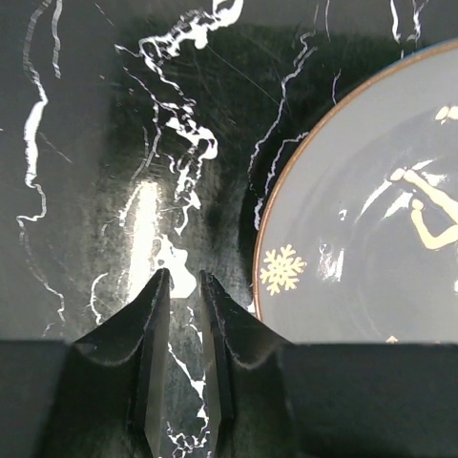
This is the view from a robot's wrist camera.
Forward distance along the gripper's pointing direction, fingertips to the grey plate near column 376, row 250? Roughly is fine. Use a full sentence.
In the pointing direction, the distance still to close between the jaws and the grey plate near column 376, row 250 is 3 centimeters.
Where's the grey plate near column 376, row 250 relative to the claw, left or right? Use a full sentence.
Relative to the end effector, the grey plate near column 376, row 250 falls on the right.
